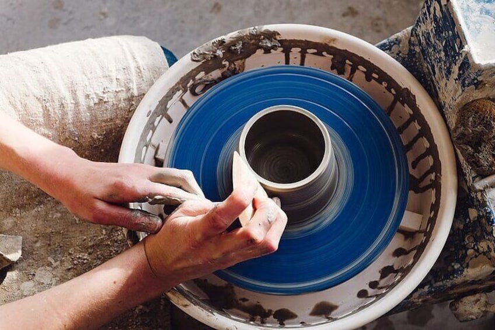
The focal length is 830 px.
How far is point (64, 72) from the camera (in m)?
1.069
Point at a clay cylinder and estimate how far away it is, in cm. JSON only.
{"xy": [291, 159], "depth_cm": 107.9}
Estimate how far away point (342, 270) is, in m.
1.025
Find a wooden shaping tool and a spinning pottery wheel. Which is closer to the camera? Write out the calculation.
Wooden shaping tool: pixel (245, 179), depth ~ 87.9 cm
Spinning pottery wheel: pixel (316, 172), depth ~ 97.8 cm
Comparison: 87.9 < 97.8
Closer: wooden shaping tool
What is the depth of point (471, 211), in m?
1.014
